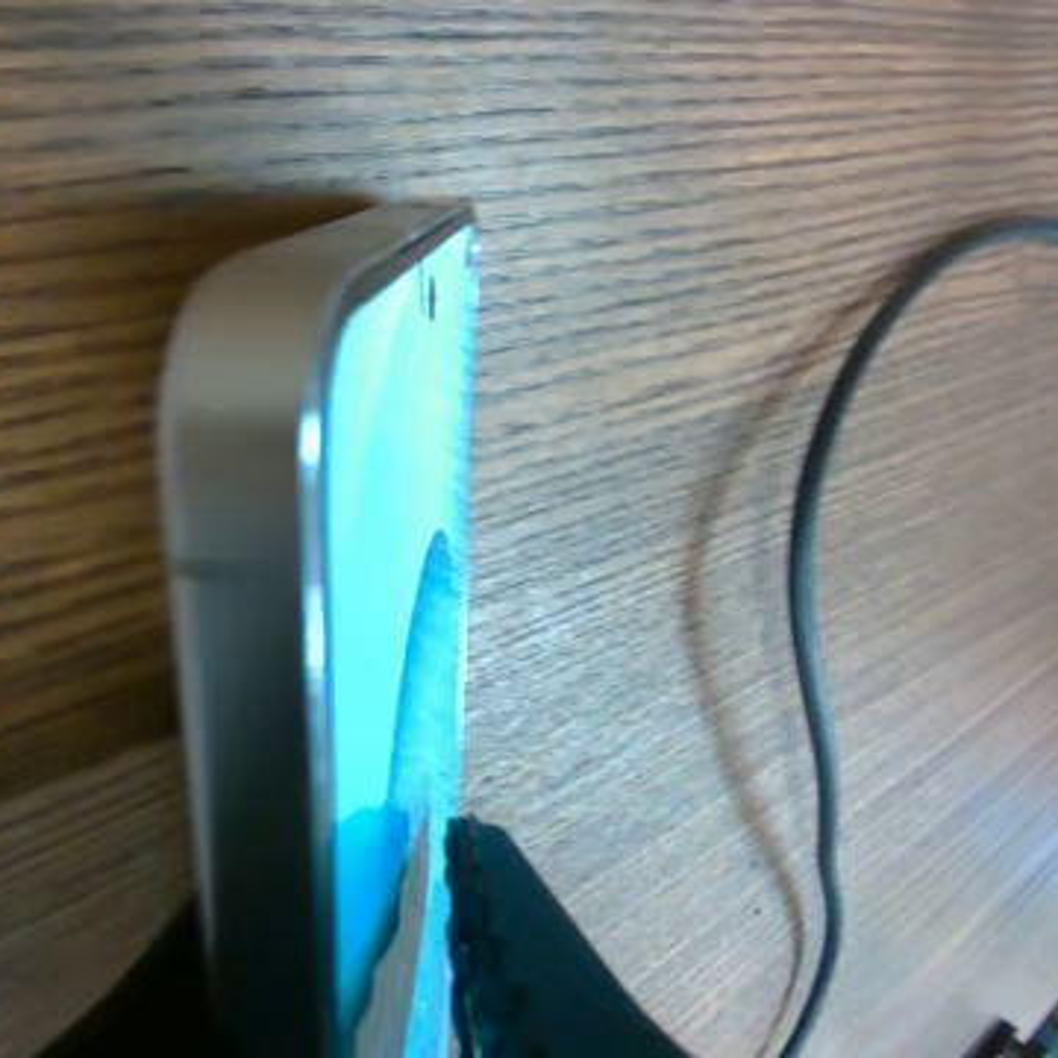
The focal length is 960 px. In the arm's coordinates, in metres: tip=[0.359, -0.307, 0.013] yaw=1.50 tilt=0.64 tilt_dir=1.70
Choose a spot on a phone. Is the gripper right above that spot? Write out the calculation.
Phone: at (318, 357)
Spot straight below the gripper: (254, 751)
Gap right in the image ~ -0.022 m (measured in the arm's xy plane; from this camera angle, the point appears right of the landing spot)
Gap up in the image ~ 0.057 m
Image right, in the arm's axes = (cos(yaw), sin(yaw)) = (cos(1.50), sin(1.50)) = (0.071, 0.997)
Image up, in the arm's axes = (-sin(yaw), cos(yaw)) = (-0.997, 0.071)
Move = gap right * image right + gap up * image up = -0.022 * (0.071, 0.997) + 0.057 * (-0.997, 0.071) = (-0.058, -0.018) m
New position = tip + move = (0.359, -0.307) + (-0.058, -0.018) = (0.301, -0.325) m
Distance to move = sqrt((-0.058)**2 + (-0.018)**2) = 0.061 m
Lined up (within 0.02 m)? 0.061 >= 0.02, so no
